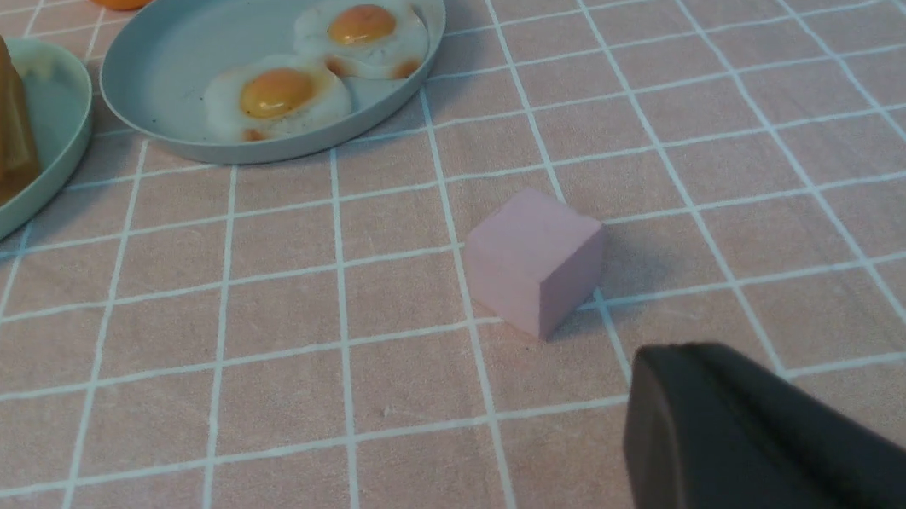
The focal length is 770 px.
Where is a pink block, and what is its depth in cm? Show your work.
Location: (536, 261)
Edges: (477, 225), (591, 294)
Apparent size = sqrt((591 - 477)^2 + (294 - 225)^2) = 133 px
Physical size ≈ 4.9 cm
Distance from the camera = focal length * physical size / apparent size = 770 * 4.9 / 133 = 28.4 cm
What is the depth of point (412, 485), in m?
0.247
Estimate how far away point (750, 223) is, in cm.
30.4
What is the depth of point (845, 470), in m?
0.083
